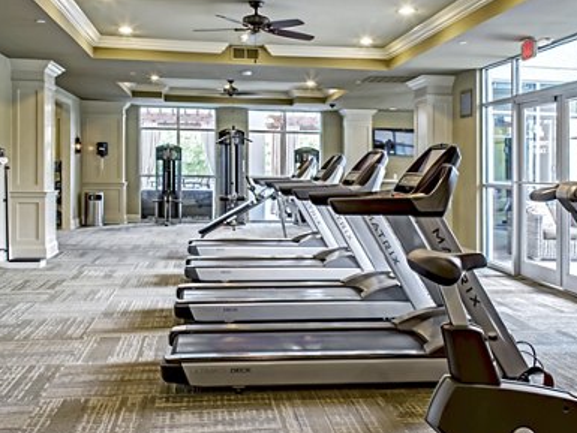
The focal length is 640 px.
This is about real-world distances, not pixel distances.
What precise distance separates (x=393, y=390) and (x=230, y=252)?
4.05m

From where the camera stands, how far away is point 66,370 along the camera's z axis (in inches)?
141

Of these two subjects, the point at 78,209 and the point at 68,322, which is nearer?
the point at 68,322

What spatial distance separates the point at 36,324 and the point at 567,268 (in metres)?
4.71

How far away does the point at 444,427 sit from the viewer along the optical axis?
1.86 metres

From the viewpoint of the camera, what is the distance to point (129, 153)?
13.9 metres

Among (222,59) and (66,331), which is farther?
(222,59)

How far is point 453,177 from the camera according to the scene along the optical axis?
254cm

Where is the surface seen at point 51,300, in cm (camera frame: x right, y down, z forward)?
(-202, 71, 545)

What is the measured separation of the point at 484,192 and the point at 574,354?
13.8ft

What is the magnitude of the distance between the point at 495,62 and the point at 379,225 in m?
4.44

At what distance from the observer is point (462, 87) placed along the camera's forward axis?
8.23m

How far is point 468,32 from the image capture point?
19.4ft

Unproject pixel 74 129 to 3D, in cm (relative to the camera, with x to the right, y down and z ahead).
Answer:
(-405, -164, 1200)

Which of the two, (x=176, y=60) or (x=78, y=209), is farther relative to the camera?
(x=78, y=209)

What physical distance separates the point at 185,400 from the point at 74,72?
6831mm

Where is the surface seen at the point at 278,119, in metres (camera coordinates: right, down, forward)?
(-0.24, -2.24, 14.56)

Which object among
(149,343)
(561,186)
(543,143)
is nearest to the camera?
(561,186)

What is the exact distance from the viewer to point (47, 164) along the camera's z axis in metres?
7.79

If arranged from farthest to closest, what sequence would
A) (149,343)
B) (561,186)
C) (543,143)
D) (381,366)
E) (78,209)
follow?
1. (78,209)
2. (543,143)
3. (149,343)
4. (381,366)
5. (561,186)

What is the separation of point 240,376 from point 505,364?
1.32 metres

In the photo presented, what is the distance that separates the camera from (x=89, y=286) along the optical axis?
607 centimetres

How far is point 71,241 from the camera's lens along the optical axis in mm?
9780
